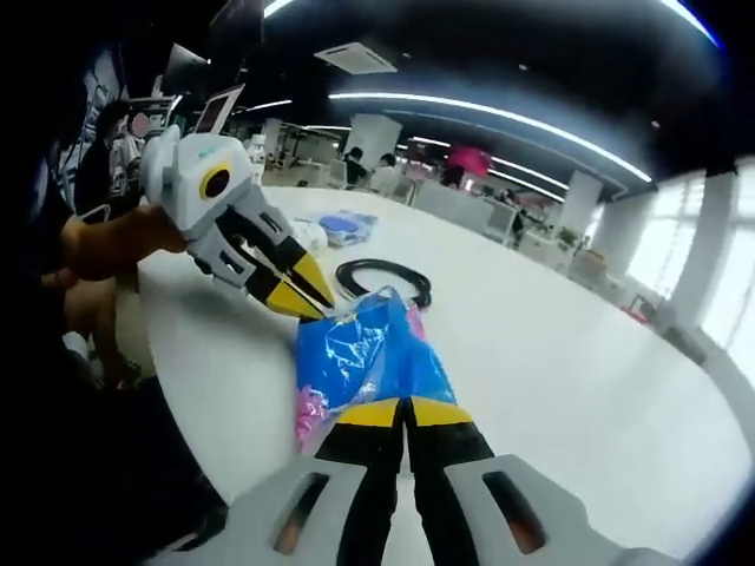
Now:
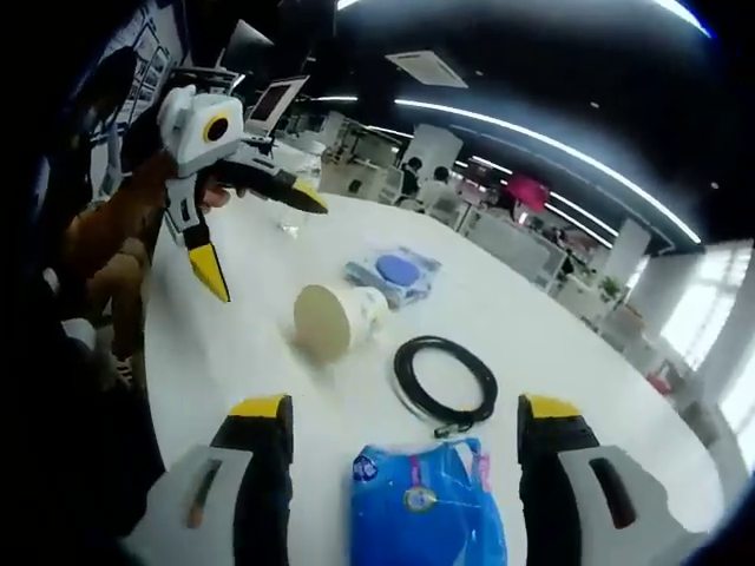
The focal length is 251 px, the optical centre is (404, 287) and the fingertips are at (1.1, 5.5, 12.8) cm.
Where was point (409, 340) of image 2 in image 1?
[349, 261]
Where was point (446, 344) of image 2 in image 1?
[384, 265]
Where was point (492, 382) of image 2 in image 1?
[427, 283]
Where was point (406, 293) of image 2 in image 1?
[345, 236]
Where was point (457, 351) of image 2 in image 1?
[395, 269]
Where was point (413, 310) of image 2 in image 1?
[353, 248]
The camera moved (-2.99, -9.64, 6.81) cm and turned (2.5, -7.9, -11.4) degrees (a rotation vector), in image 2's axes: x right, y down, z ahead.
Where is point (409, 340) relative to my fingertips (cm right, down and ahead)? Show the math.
Match in image 1: (349, 261)
Lens distortion: small
With the camera's turn undone = (349, 261) rotated by (-2.5, 7.9, 11.4) degrees = (389, 266)
Parallax in y = 266 - 340 = -74 px
Pixels from centre = 266 - 287 = -21 px
Depth = (focal length * move down - pixels from centre * move ahead) / parallax = (251 * (-9.64) - (-21) * 6.81) / (-74) = (-2419.64 - (-143.01)) / (-74) = -2276.63 / (-74) = 30.8 cm
Right of the camera = (x - centre x) * depth / focal length = (409 - 404) * 30.8 / 251 = 0.6 cm
Down from the camera = (y - centre y) * depth / focal length = (340 - 287) * 30.8 / 251 = 6.5 cm
Offset = (right, down, depth) - fingertips = (0.6, 6.5, 30.8) - (1.1, 5.5, 12.8) = (-0.5, 1.0, 18.0) cm
Between the fingers? no
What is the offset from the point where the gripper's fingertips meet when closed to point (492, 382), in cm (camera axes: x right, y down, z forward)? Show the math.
Match in image 1: (427, 283)
Lens distortion: too large to triangulate
Estimated depth: about 28.2 cm
Right of the camera: about 10.9 cm
Down from the camera: about 11.9 cm
Offset = (right, down, depth) - fingertips = (10.9, 11.9, 28.2) - (1.1, 5.5, 12.8) = (9.8, 6.4, 15.4) cm
Between the fingers? no
